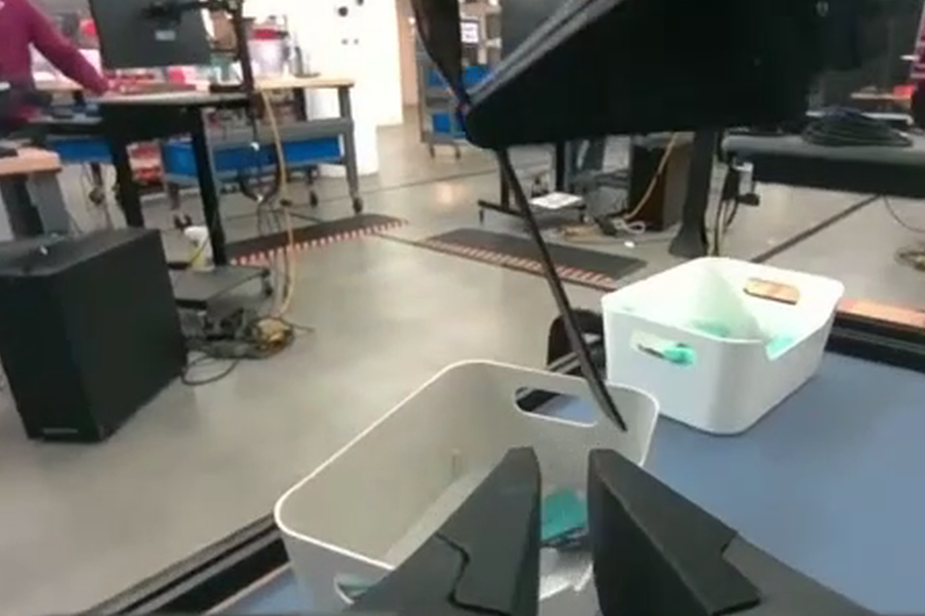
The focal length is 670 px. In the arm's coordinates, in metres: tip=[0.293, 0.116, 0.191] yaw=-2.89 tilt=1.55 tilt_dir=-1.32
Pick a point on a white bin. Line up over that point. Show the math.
White bin: pixel (715, 347)
Spot straight below the gripper: below the image
Error right in the image ≈ 0.143 m
Error up in the image ≈ 0.354 m
Image right, in the arm's axes = (cos(yaw), sin(yaw)) = (cos(-2.89), sin(-2.89)) = (-0.969, -0.249)
Image up, in the arm's axes = (-sin(yaw), cos(yaw)) = (0.249, -0.969)
Move = error right × image right + error up × image up = 0.143 × (-0.969, -0.249) + 0.354 × (0.249, -0.969) = (-0.050, -0.379) m
New position = tip + move = (0.293, 0.116) + (-0.050, -0.379) = (0.243, -0.263) m
Length of the move = √((-0.050)² + (-0.379)²) = 0.382 m
Lined up before the move (within 0.02 m)? 0.382 ≥ 0.02, so no
